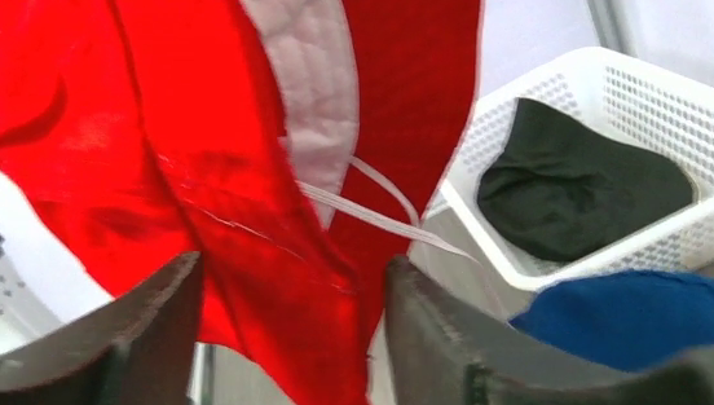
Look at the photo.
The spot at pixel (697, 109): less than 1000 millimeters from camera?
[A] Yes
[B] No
A
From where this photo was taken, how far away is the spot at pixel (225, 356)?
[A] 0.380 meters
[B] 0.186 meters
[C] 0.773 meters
C
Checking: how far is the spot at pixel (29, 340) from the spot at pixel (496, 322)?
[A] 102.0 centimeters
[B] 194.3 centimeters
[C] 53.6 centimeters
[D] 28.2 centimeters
C
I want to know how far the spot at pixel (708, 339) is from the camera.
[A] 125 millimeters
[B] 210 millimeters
B
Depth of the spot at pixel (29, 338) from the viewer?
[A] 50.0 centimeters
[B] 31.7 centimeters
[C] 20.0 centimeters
A
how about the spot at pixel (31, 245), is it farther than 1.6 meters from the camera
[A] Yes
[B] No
B
